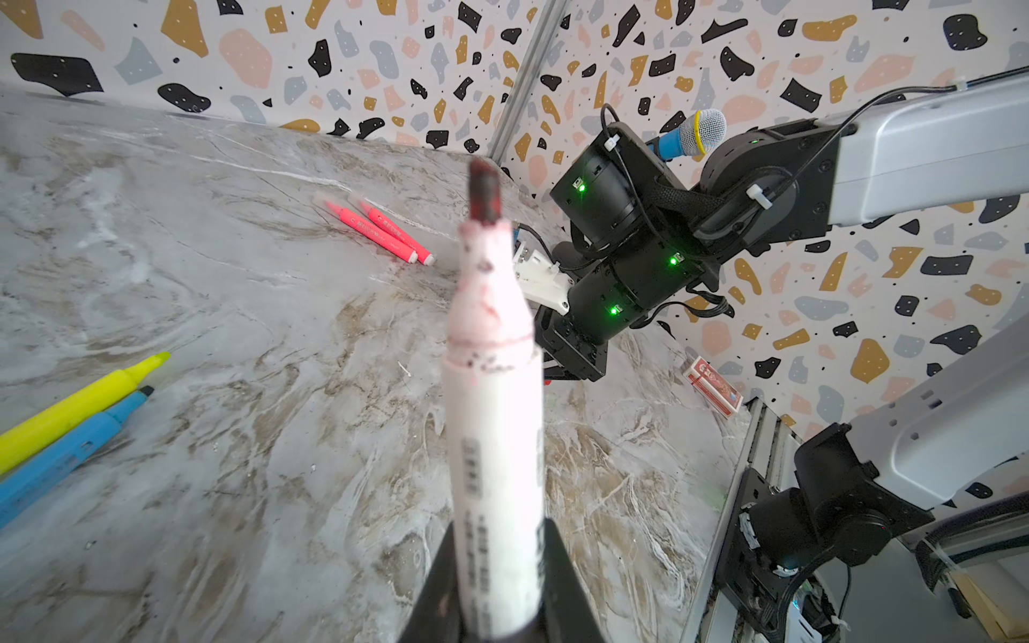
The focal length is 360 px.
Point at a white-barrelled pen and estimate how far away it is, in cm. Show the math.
Location: (509, 449)
Opposite edges: (444, 400), (541, 397)
Span in pixels = √((541 - 444)² + (400 - 397)²) = 97 px
True span ≈ 1.4 cm
Distance = focal length · true span / span in pixels = 360 · 1.4 / 97 = 5.2 cm
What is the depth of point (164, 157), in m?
0.366
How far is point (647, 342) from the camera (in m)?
0.595
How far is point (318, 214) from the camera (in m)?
0.419
